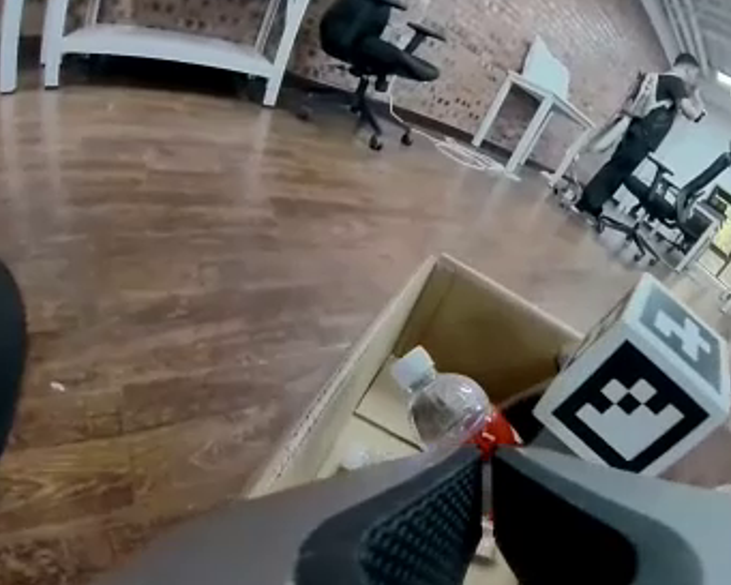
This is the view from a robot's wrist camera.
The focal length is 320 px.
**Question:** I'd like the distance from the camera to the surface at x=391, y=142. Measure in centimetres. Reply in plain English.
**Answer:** From the lens, the surface at x=391, y=142 is about 165.5 centimetres away.

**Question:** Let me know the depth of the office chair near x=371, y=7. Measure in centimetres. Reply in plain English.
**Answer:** The distance between the lens and the office chair near x=371, y=7 is 116.4 centimetres.

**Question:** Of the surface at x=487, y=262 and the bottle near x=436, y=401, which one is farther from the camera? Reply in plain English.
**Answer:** Of the bottle near x=436, y=401 and the surface at x=487, y=262, the more remote from the camera is the surface at x=487, y=262.

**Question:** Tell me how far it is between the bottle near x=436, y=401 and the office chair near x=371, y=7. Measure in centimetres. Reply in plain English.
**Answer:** Straight-line distance, the bottle near x=436, y=401 to the office chair near x=371, y=7: 161.4 centimetres.

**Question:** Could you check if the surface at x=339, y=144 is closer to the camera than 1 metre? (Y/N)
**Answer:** N

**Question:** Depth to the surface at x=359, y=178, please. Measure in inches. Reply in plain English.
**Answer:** Measured from the camera, the surface at x=359, y=178 is 43.9 inches away.

